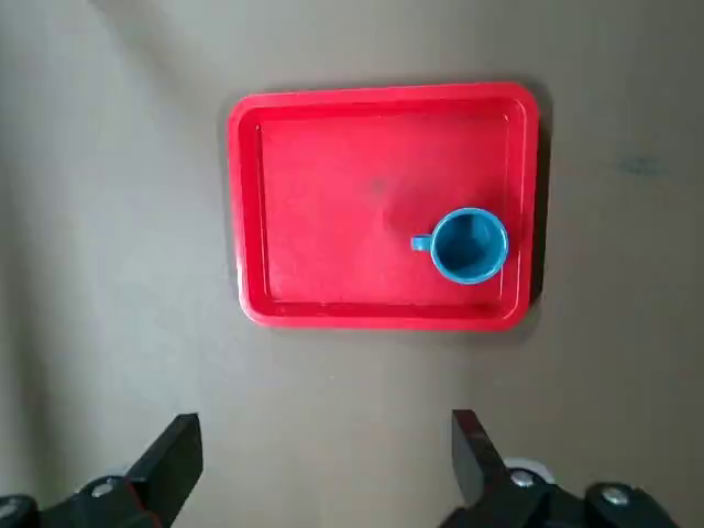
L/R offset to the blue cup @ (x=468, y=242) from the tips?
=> Right: 13.8 centimetres.
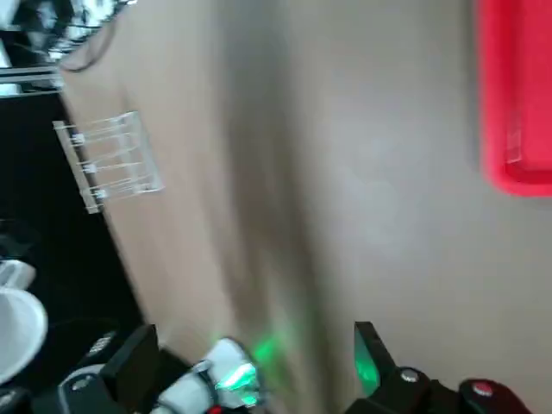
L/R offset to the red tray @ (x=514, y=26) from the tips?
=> Right: 25.4 centimetres.
